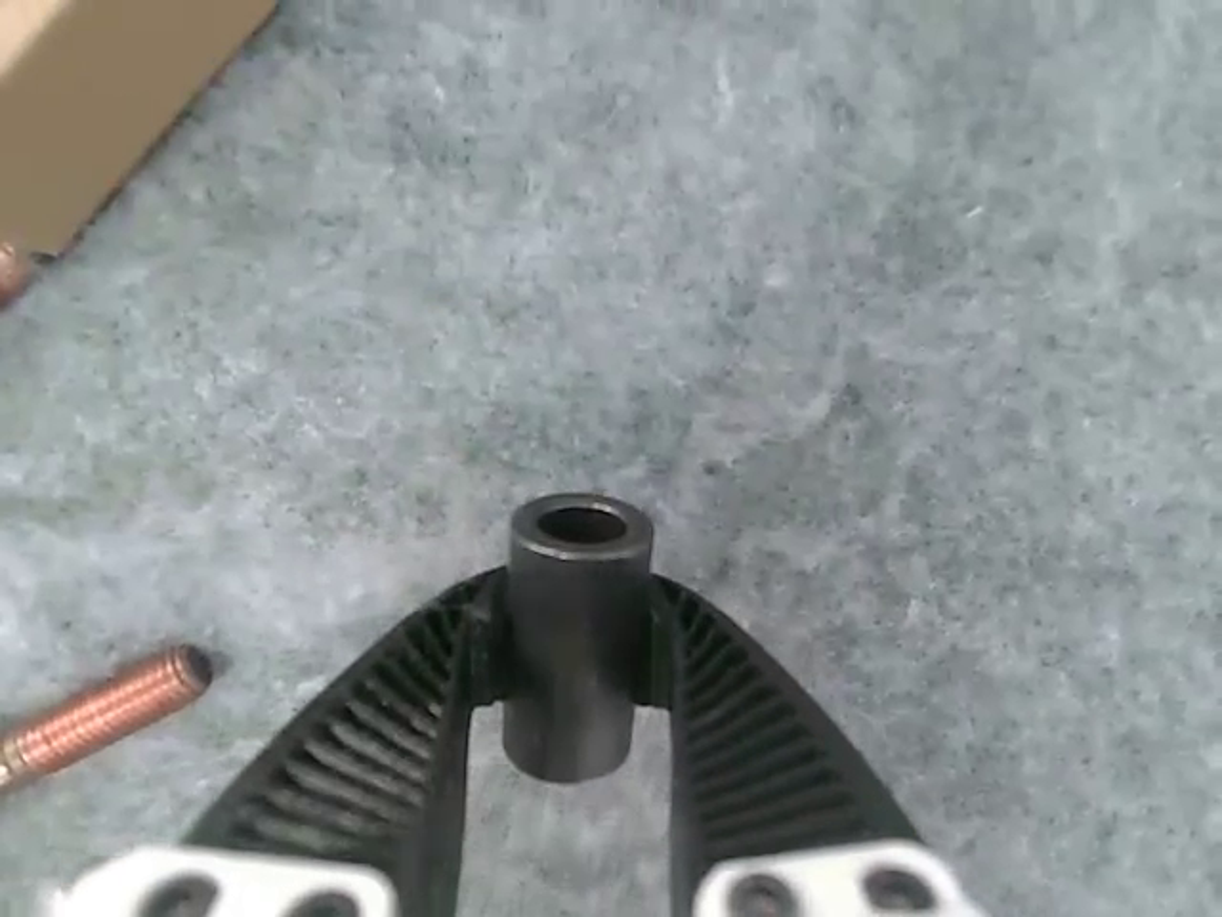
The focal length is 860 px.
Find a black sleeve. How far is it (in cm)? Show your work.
Pixel: (577, 660)
Edge pixels: (575, 782), (579, 494)
Span in the image = √((579 - 575)² + (782 - 494)²) = 288 px
Real span ≈ 4.0 cm
Depth = focal length · real span / span in the image = 860 · 4.0 / 288 = 11.9 cm
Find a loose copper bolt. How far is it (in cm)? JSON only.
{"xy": [98, 709], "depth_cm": 13.6}
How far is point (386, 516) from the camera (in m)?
0.146
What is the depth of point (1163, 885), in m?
0.158
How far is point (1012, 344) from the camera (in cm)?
15.2
